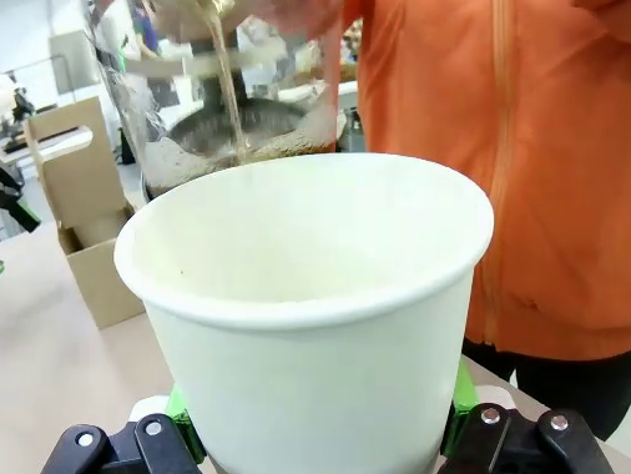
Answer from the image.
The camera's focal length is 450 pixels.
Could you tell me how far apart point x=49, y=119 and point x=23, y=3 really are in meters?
I get 5.891 m.

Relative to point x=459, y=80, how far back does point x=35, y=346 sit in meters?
Estimated 0.122 m.

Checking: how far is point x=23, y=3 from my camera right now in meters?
Estimated at 4.330 m.

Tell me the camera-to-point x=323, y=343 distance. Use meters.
Looks like 0.071 m.

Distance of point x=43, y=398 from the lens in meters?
0.343 m.

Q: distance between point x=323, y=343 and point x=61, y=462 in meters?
Looks like 0.066 m.

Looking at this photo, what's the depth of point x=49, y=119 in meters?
It's about 0.418 m away.

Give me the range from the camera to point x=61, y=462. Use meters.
0.081 m.

